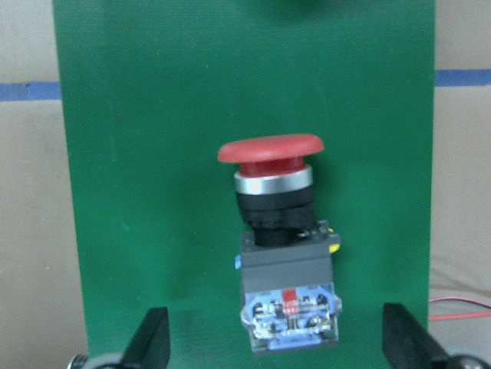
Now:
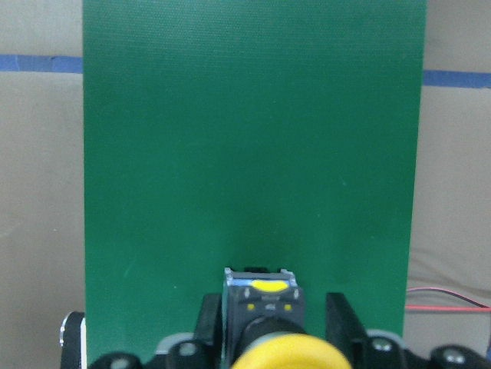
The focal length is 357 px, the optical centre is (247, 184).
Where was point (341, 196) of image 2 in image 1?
[356, 223]
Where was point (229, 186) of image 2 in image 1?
[235, 222]
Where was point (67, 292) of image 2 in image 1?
[67, 332]
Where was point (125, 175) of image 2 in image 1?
[121, 220]
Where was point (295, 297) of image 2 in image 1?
moved
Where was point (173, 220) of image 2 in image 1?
[178, 264]
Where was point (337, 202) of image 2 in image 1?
[352, 230]
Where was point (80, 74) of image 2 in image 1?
[60, 101]
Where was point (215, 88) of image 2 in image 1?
[213, 118]
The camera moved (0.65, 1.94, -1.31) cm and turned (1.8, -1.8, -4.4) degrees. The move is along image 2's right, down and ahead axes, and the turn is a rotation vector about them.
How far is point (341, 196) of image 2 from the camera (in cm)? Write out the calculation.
In image 1: (356, 223)
Lens distortion: small
With the camera's turn undone = (356, 223) rotated by (-1.8, 1.8, 4.4) degrees = (365, 244)
Shift in y = 244 - 196 = 48 px
Pixels from centre = 244 - 184 = 60 px
Depth = (focal length * move down - pixels from centre * move ahead) / shift = (357 * 1.94 - 60 * (-1.31)) / 48 = (692.58 - (-78.6)) / 48 = 771.18 / 48 = 16.1 cm
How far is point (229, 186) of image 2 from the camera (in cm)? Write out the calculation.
In image 1: (235, 222)
Lens distortion: small
With the camera's turn undone = (235, 222) rotated by (-1.8, 1.8, 4.4) degrees = (243, 233)
Shift in y = 233 - 186 = 47 px
Pixels from centre = 233 - 184 = 49 px
Depth = (focal length * move down - pixels from centre * move ahead) / shift = (357 * 1.94 - 49 * (-1.31)) / 47 = (692.58 - (-64.19)) / 47 = 756.77 / 47 = 16.1 cm
